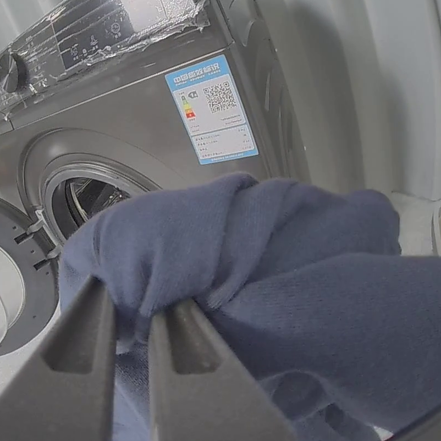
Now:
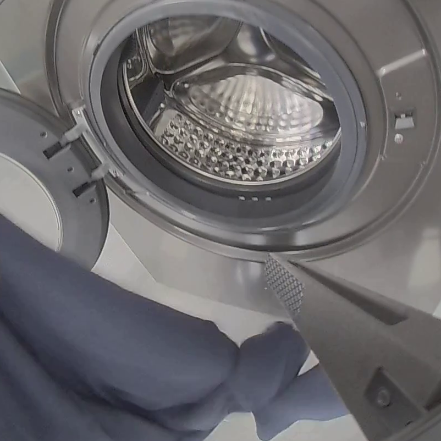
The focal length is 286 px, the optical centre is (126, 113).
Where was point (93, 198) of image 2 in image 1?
[48, 271]
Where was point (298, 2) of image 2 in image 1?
[146, 182]
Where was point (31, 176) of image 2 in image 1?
[5, 254]
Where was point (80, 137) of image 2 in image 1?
[40, 229]
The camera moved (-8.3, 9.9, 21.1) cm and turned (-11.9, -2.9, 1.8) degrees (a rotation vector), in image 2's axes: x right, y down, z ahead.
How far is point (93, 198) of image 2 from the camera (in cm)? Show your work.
In image 1: (48, 271)
Lens distortion: too large to triangulate
Estimated depth ≈ 44.3 cm
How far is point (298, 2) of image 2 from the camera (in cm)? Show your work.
In image 1: (146, 182)
Lens distortion: too large to triangulate
Estimated depth ≈ 19.2 cm
